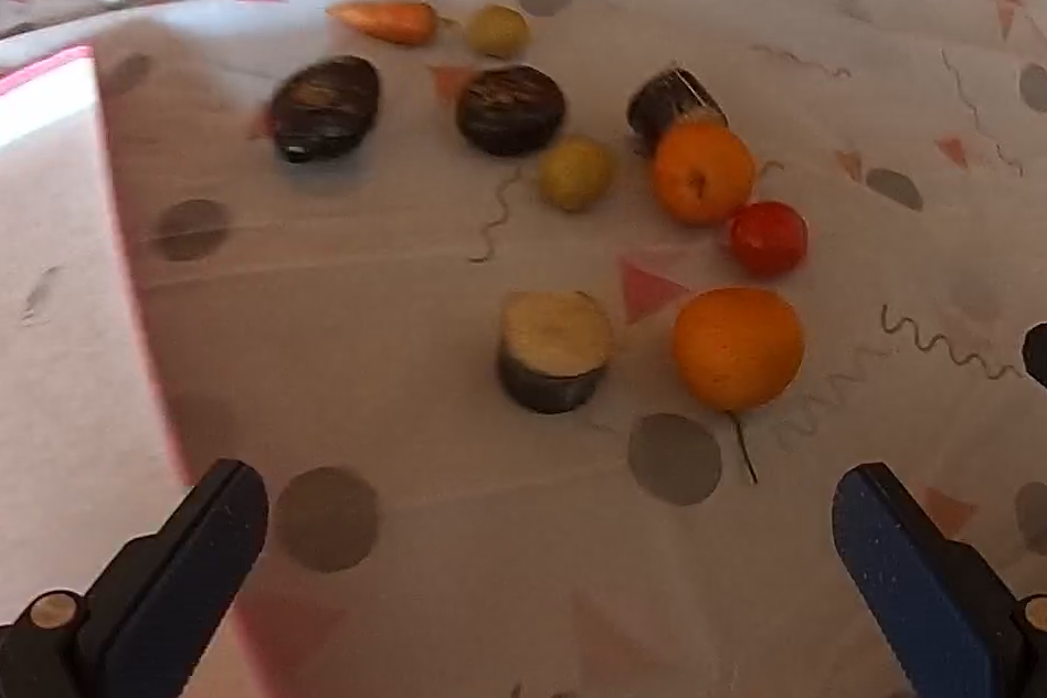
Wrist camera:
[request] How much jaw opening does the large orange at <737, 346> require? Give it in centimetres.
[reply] Looks like 4.1 cm.
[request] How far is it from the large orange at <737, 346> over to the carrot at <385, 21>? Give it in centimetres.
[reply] Best guess: 22.2 cm.
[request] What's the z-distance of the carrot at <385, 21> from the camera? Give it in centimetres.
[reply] I'd say 30.3 cm.
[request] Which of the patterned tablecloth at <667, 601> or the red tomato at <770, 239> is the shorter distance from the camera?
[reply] The patterned tablecloth is the nearer one.
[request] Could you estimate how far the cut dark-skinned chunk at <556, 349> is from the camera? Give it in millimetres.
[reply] 192 mm from the camera.
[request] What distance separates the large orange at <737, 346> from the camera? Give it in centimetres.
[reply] That's 19.2 cm.
